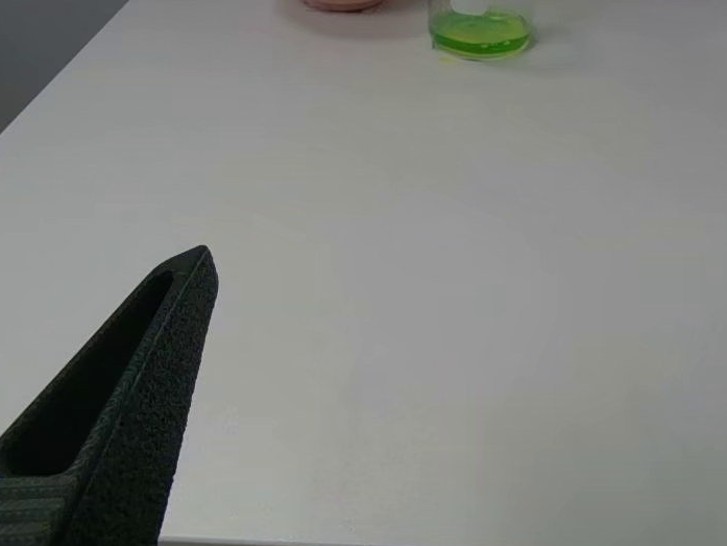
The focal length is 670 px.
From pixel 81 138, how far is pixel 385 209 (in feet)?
0.623

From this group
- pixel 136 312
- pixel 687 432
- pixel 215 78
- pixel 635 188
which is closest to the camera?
pixel 136 312

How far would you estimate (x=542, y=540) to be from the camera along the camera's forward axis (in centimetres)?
21.3

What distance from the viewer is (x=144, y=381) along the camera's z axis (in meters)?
0.093

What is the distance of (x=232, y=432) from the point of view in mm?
254

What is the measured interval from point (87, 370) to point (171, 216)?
0.269 metres

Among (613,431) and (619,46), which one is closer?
(613,431)

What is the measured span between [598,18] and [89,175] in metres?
0.367

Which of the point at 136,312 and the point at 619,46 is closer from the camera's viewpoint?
the point at 136,312

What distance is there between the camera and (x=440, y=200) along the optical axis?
34.7cm

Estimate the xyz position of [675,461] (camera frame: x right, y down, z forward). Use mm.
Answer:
(112, 68, 229)

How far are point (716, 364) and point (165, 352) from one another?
0.235m

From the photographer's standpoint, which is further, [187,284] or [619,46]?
[619,46]

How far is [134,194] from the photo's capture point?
1.205ft

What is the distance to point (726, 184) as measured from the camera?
0.342 m

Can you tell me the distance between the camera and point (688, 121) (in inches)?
15.21

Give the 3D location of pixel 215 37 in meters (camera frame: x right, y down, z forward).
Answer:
(-0.104, -0.168, 0.495)

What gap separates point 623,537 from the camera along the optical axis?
0.693ft

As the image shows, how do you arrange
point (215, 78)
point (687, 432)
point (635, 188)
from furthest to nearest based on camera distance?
point (215, 78) > point (635, 188) > point (687, 432)

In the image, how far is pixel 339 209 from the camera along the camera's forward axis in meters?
0.348

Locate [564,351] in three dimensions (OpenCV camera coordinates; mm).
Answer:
(83, 32, 270)

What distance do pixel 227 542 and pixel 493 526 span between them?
0.087 meters

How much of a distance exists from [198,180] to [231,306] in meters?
0.101
